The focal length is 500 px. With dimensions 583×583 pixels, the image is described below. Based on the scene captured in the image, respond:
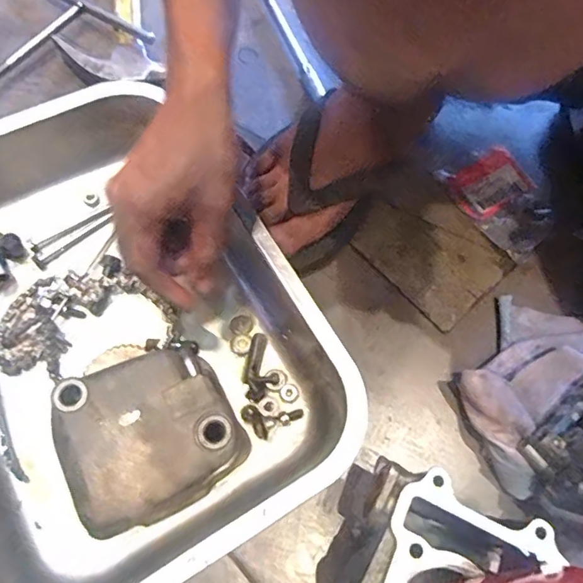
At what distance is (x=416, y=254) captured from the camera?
0.443m

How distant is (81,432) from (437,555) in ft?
0.742

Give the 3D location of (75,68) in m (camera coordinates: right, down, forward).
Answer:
(-0.212, -0.220, 0.493)

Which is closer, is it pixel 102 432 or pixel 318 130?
pixel 102 432

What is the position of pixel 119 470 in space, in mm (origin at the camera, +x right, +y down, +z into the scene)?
(-106, 110, 308)

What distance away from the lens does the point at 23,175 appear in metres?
0.415

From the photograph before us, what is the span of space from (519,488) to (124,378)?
0.291 metres

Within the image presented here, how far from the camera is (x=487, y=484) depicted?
0.374 m

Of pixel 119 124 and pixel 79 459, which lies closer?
pixel 79 459

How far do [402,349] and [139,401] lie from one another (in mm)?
211

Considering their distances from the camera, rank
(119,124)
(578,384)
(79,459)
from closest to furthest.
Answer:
1. (79,459)
2. (578,384)
3. (119,124)

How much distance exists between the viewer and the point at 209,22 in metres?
0.297

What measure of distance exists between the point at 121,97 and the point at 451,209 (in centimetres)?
30.1

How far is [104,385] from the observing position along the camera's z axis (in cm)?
33.0

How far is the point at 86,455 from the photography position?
313 mm

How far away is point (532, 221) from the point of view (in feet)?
1.501

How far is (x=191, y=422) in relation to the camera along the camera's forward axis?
322 mm

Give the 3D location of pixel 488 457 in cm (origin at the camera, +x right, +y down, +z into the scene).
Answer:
(14.8, 12.5, 37.7)

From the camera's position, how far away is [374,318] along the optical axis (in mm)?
419

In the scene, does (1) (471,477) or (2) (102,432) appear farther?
(1) (471,477)

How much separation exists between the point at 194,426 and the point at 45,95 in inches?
14.41

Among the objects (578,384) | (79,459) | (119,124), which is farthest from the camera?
(119,124)

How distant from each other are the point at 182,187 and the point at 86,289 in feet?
0.494
